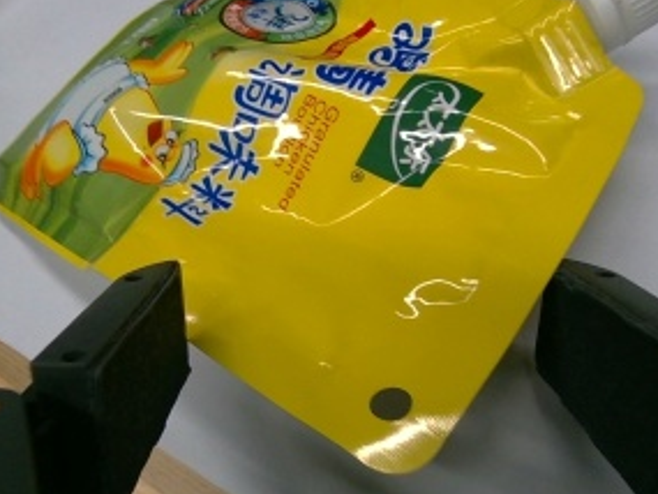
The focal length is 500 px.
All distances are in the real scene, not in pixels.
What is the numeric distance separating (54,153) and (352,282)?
0.404 ft

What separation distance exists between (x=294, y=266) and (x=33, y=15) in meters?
0.292

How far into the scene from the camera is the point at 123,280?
3.41 inches

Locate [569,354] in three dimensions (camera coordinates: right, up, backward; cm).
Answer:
(4.1, -1.8, -8.6)

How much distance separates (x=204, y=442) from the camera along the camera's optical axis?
124 millimetres

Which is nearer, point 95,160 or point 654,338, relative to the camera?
point 654,338

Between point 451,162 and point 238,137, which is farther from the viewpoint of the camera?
point 238,137

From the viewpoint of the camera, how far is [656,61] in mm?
160

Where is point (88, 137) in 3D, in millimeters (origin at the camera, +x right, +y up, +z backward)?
(-80, 37, -166)

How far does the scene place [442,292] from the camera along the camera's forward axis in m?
0.106

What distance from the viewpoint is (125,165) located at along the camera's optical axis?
0.155 metres

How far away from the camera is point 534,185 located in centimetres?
11.4

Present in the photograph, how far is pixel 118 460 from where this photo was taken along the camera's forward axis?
0.068 m

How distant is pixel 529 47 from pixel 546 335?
7.9 cm

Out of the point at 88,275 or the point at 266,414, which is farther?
the point at 88,275

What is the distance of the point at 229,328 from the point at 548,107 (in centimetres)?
9.3

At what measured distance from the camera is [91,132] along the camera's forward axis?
16.6cm

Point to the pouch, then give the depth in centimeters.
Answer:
[329, 171], 13.0 centimeters
